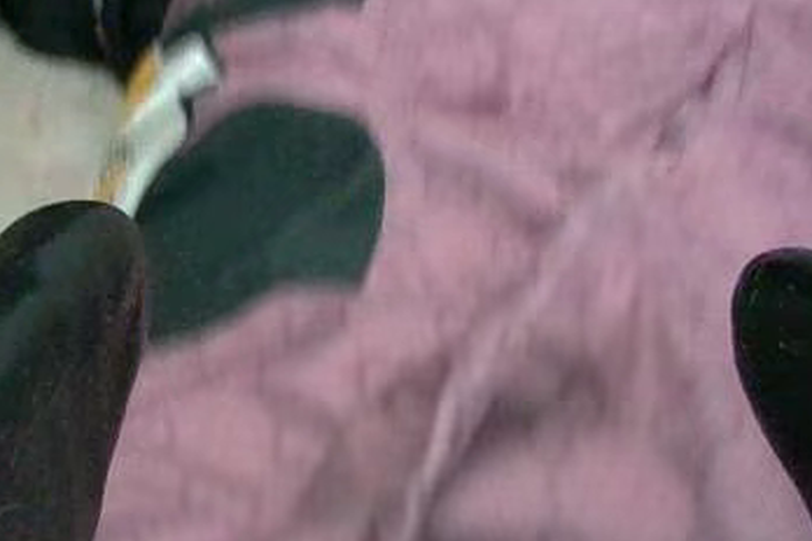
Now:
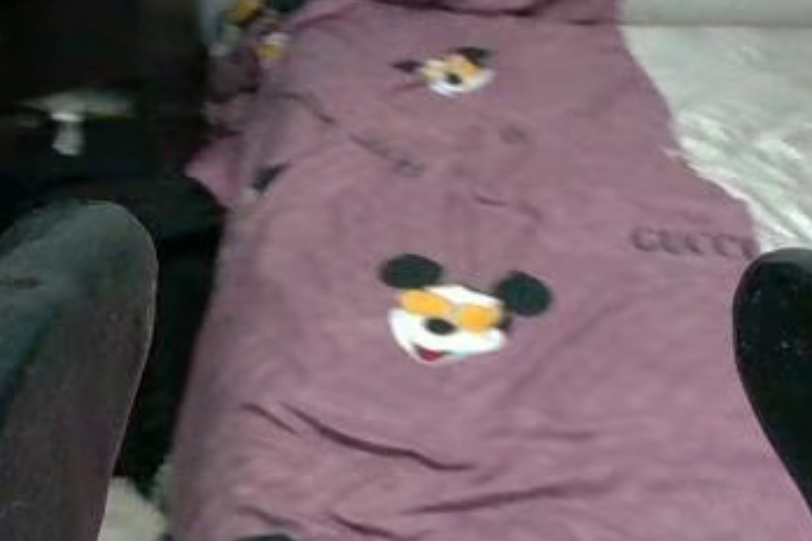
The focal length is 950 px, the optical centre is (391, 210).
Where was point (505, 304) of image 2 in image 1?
out of view
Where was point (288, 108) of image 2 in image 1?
out of view
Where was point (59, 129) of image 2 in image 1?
out of view
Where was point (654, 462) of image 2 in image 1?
out of view
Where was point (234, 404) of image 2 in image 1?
out of view
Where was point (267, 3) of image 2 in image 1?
out of view
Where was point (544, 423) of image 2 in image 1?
out of view
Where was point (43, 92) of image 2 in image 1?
out of view
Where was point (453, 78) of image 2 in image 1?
out of view
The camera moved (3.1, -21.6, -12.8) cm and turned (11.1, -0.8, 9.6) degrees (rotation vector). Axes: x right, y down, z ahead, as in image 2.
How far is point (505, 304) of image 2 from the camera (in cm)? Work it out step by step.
In image 1: out of view, so can't triangulate
Estimated depth ≈ 74.2 cm
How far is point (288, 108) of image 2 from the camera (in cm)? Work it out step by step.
In image 1: out of view, so can't triangulate
Estimated depth ≈ 105.0 cm
